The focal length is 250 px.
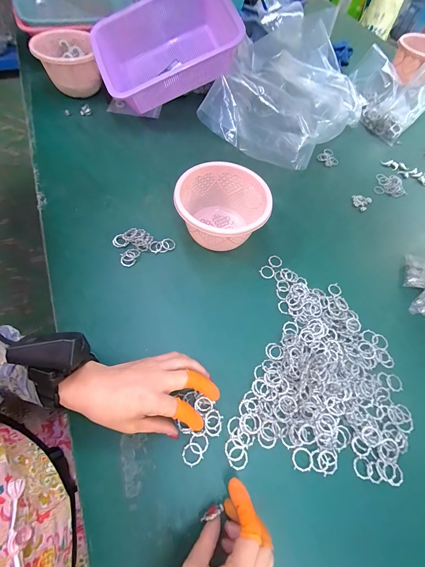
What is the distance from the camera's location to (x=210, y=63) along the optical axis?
1.719 feet

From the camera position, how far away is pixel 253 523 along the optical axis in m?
0.234

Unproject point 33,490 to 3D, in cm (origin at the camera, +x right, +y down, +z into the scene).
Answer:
(-17.6, 20.4, 24.8)

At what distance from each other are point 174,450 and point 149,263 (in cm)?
26.8

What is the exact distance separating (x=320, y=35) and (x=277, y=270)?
615 mm

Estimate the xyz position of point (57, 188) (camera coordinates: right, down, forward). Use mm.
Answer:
(-302, -186, 489)

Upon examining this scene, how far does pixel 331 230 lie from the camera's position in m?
0.490

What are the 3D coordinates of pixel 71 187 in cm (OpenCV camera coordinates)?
(-27.9, -19.0, 49.7)

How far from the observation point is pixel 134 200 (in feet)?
1.593

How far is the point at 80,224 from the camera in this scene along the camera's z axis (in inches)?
17.74

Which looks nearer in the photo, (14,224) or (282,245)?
(282,245)

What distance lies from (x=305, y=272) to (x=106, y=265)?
1.105 ft

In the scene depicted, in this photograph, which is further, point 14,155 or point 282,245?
point 14,155

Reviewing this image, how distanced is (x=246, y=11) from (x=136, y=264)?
91.1cm

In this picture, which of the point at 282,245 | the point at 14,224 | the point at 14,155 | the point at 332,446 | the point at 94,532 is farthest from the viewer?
the point at 14,155

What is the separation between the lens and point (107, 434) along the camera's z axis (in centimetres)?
30.1

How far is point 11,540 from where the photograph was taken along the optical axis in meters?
0.185

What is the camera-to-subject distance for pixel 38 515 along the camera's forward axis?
0.234m

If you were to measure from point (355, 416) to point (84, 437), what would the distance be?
335 mm

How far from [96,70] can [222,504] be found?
0.812 m

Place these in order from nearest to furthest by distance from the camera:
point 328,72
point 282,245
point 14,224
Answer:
point 282,245 → point 328,72 → point 14,224

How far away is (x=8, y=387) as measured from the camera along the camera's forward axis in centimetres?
26.7

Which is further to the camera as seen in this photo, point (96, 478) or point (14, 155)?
point (14, 155)
